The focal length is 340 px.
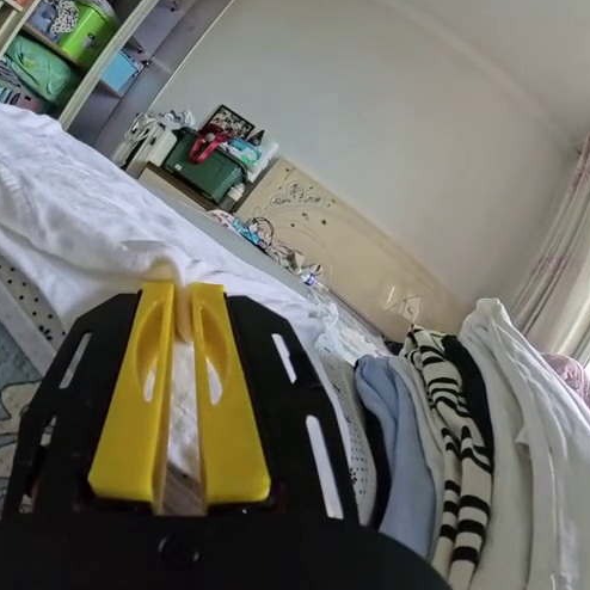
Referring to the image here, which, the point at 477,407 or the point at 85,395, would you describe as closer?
the point at 85,395

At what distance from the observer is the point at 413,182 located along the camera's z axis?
2709mm

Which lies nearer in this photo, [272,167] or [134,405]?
[134,405]

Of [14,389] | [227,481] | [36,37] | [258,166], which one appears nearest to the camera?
[227,481]

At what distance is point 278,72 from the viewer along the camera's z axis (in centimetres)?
255.4

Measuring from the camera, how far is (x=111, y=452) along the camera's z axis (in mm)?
57

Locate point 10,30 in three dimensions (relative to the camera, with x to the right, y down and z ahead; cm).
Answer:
(-155.6, -166.9, 114.2)

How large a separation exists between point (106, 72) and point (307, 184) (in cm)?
193.2

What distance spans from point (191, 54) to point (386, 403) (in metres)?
3.184

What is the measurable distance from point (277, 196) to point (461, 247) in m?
1.603

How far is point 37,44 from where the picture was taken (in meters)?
1.420

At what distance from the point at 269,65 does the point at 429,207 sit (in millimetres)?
1774

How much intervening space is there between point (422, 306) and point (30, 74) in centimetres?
347.7

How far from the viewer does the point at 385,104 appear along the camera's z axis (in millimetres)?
2627

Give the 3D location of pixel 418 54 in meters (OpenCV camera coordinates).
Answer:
(1.267, -2.086, 2.590)

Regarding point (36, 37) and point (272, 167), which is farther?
point (272, 167)

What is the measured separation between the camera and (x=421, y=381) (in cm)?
39.9

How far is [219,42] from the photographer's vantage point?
247.4 centimetres

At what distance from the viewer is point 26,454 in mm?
50

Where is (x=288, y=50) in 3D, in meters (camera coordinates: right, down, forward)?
(0.083, -2.093, 2.533)

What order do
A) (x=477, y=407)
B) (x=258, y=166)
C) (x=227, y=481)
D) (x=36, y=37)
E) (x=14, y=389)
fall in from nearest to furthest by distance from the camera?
1. (x=227, y=481)
2. (x=14, y=389)
3. (x=477, y=407)
4. (x=36, y=37)
5. (x=258, y=166)

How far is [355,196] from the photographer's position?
2.719 meters

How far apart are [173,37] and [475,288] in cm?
343.7
